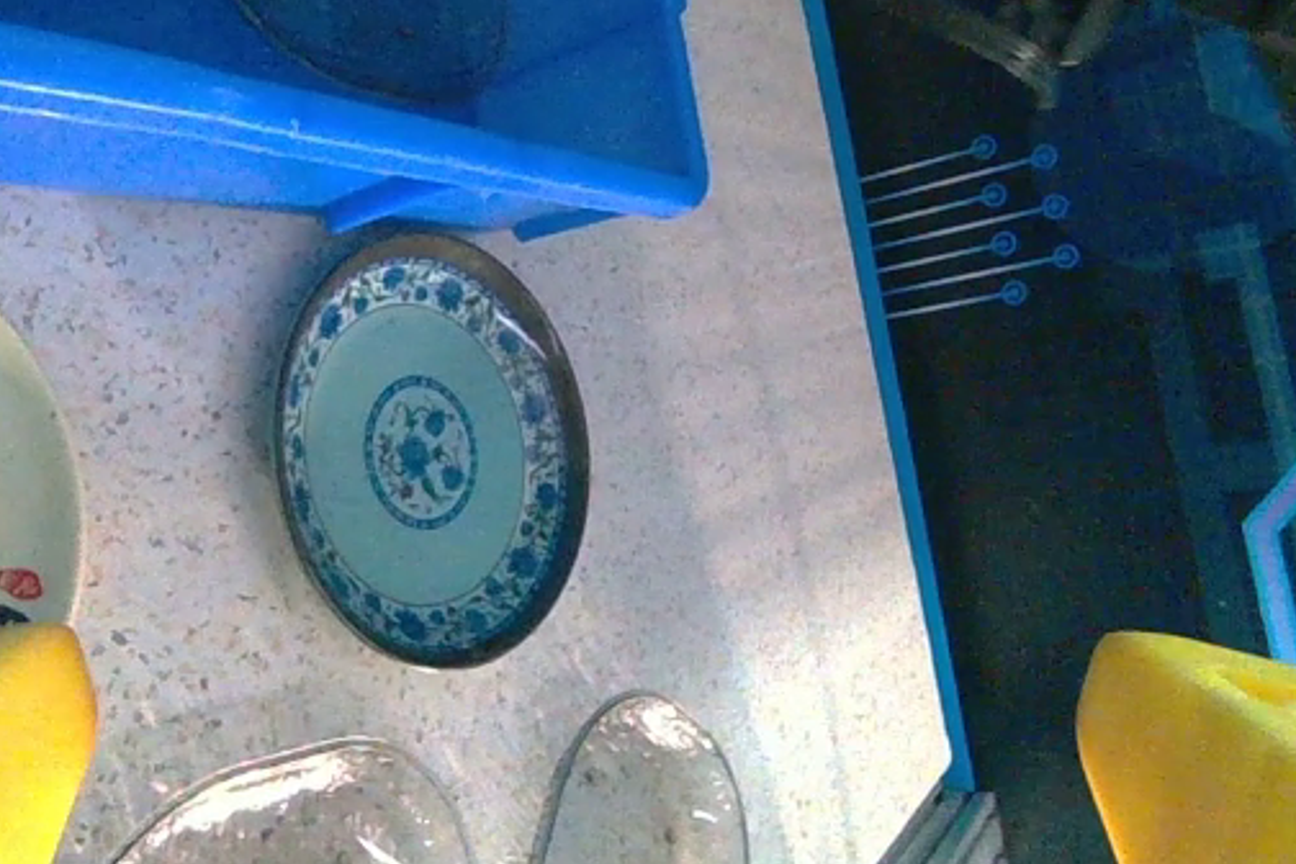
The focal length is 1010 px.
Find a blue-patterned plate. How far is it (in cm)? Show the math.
Location: (433, 461)
Edge pixels: (432, 237), (432, 664)
Apparent span = 664 − 237 = 427 px
Physical span ≈ 14.6 cm
Depth = focal length × physical span / apparent span = 1010 × 14.6 / 427 = 34.5 cm
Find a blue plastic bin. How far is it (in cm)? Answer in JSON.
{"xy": [91, 63], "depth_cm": 18.0}
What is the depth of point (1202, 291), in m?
0.659
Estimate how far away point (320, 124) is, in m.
0.221
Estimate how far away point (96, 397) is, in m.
0.270
